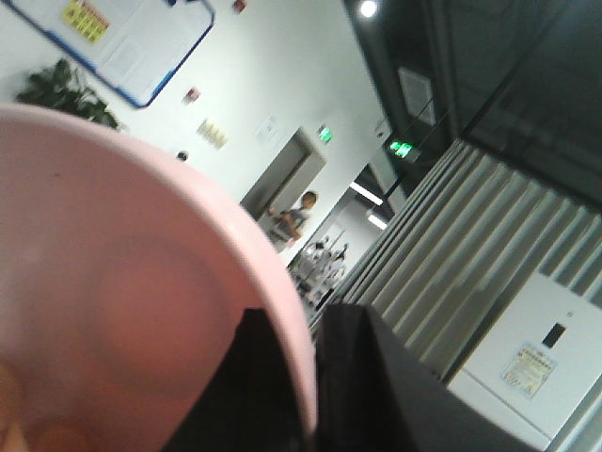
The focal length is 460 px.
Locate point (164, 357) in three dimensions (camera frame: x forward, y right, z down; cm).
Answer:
(15.1, -4.3, 4.6)

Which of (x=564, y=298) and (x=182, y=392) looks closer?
(x=182, y=392)

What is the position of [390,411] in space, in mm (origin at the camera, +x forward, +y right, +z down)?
(77, 15, 32)

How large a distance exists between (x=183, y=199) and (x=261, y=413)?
42 millimetres

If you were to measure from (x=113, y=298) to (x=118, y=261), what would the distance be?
0.043ft

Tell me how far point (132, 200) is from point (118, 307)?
0.04 meters

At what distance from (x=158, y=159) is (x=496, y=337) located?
10.053ft

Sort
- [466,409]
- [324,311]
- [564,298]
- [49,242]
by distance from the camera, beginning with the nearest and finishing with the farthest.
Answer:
[466,409] → [324,311] → [49,242] → [564,298]

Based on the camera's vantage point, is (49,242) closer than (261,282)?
No

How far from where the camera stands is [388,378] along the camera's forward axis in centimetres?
8.1

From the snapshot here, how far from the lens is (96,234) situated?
5.64 inches

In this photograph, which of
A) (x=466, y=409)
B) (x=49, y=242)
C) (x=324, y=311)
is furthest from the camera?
(x=49, y=242)

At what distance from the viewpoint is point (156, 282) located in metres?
0.15

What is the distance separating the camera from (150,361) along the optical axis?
0.497 feet

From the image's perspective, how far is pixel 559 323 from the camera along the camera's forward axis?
2.69m

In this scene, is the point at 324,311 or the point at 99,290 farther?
the point at 99,290

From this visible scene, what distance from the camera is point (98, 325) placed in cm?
15.3

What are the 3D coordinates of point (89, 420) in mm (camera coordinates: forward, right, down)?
(149, -66, 65)

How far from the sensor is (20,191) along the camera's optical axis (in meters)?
0.13

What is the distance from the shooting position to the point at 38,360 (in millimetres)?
149

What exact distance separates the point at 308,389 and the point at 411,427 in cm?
2.3

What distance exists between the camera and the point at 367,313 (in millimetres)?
108
